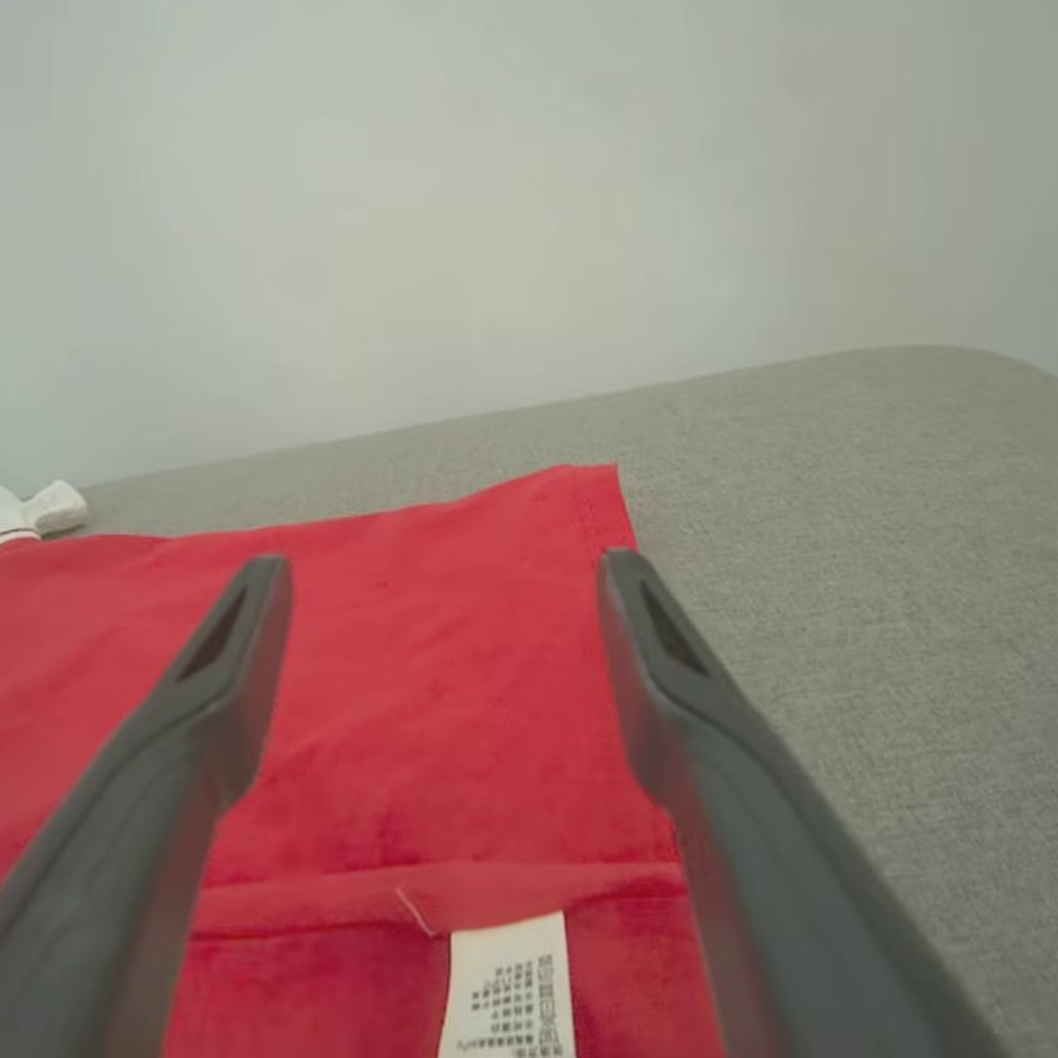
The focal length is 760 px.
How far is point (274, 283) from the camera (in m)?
0.586
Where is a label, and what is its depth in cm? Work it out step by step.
Location: (507, 990)
Endpoints: (449, 984), (569, 984)
Apparent size = 569 - 449 = 120 px
Physical size ~ 2.6 cm
Distance from the camera = focal length * physical size / apparent size = 760 * 2.6 / 120 = 16.5 cm
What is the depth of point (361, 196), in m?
0.558
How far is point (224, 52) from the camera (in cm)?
50.9
